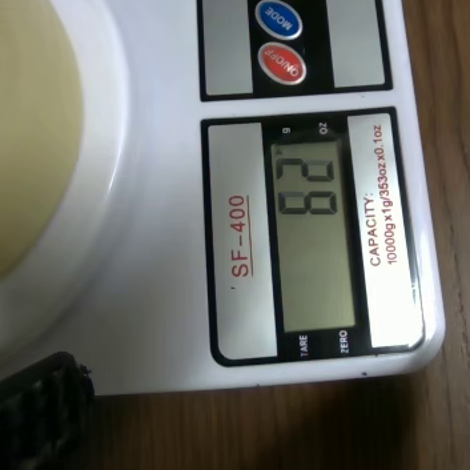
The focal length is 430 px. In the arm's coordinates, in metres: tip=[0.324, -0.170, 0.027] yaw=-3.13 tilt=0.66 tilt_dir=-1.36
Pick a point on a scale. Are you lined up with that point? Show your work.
Scale: at (228, 269)
Going straight down, the gripper lands at: (298, 374)
Gap right in the image ≈ -0.019 m
Gap up in the image ≈ 0.027 m
Image right, in the arm's axes = (cos(yaw), sin(yaw)) = (cos(-3.13), sin(-3.13)) = (-1.000, -0.012)
Image up, in the arm's axes = (-sin(yaw), cos(yaw)) = (0.012, -1.000)
Move = gap right * image right + gap up * image up = -0.019 * (-1.000, -0.012) + 0.027 * (0.012, -1.000) = (0.019, -0.027) m
New position = tip + move = (0.324, -0.170) + (0.019, -0.027) = (0.343, -0.197) m
Distance to move = sqrt(0.019^2 + (-0.027)^2) = 0.033 m
Lined up (within 0.02 m)? 0.033 >= 0.02, so no
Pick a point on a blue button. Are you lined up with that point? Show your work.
Blue button: at (278, 17)
Going straight down, the gripper lands at: (298, 374)
Gap right in the image ≈ -0.007 m
Gap up in the image ≈ 0.103 m
Image right, in the arm's axes = (cos(yaw), sin(yaw)) = (cos(-3.13), sin(-3.13)) = (-1.000, -0.012)
Image up, in the arm's axes = (-sin(yaw), cos(yaw)) = (0.012, -1.000)
Move = gap right * image right + gap up * image up = -0.007 * (-1.000, -0.012) + 0.103 * (0.012, -1.000) = (0.008, -0.103) m
New position = tip + move = (0.324, -0.170) + (0.008, -0.103) = (0.332, -0.273) m
Distance to move = sqrt(0.008^2 + (-0.103)^2) = 0.103 m
Lined up (within 0.02 m)? 0.103 >= 0.02, so no
